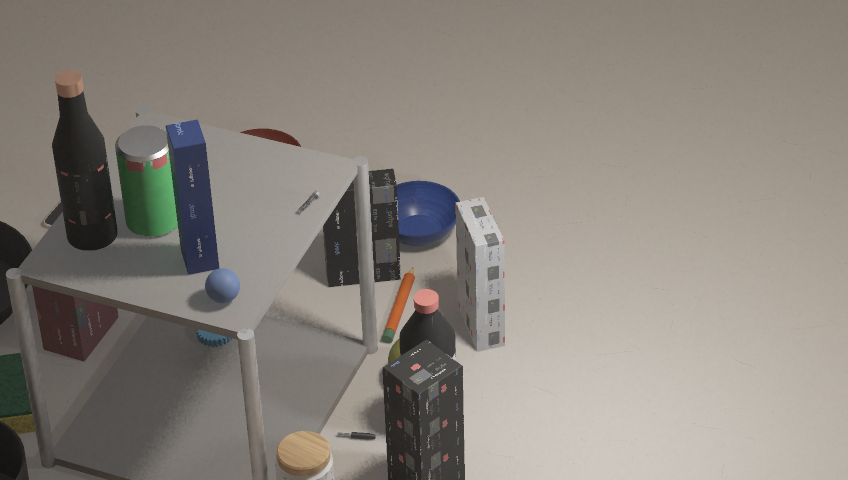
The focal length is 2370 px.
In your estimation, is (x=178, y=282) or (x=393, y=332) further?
(x=393, y=332)

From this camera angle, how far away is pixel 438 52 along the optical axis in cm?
358.6

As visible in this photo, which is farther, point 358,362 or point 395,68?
point 395,68

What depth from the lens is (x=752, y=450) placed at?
2941 millimetres

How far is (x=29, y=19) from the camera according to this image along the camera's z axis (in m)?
3.678

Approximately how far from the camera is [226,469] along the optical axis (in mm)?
2923

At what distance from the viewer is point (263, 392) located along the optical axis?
3023 millimetres

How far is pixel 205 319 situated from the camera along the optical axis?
8.794ft

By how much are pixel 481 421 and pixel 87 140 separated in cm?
64.7

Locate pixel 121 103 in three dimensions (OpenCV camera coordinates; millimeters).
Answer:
(-448, -202, 3510)

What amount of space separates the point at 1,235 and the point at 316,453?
70.9 cm

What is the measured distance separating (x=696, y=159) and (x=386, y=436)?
2.499 ft

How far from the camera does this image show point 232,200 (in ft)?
9.312

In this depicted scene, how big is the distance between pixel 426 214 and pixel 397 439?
1.736 ft

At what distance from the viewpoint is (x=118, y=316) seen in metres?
3.154

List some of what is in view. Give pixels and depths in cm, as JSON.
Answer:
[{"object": "marker", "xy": [398, 306], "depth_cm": 313.5}]

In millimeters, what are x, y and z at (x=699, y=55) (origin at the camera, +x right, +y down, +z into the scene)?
(414, -278, 3563)
